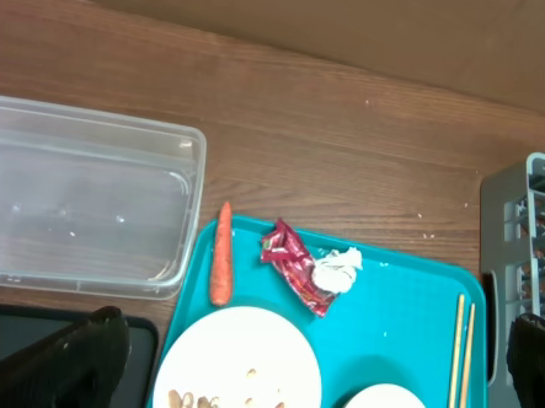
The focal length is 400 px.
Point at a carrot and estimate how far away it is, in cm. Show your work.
Pixel: (222, 277)
Edges: (220, 210), (220, 305)
Apparent span = 305 − 210 = 95 px
Actual span ≈ 11.7 cm
Distance = focal length × actual span / apparent span = 400 × 11.7 / 95 = 49.3 cm
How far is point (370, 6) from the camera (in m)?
0.579
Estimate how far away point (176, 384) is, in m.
0.444
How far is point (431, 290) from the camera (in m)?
0.572
